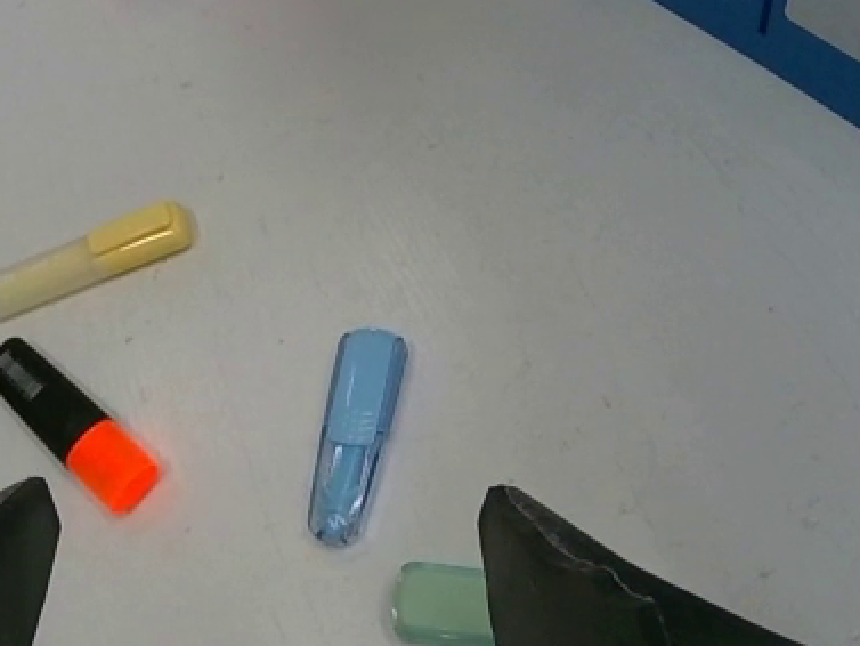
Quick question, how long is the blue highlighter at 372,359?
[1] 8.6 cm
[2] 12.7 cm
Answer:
[1]
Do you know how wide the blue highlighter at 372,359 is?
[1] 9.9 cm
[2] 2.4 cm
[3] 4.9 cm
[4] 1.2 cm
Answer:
[2]
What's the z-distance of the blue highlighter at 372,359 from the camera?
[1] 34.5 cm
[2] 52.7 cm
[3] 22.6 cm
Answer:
[1]
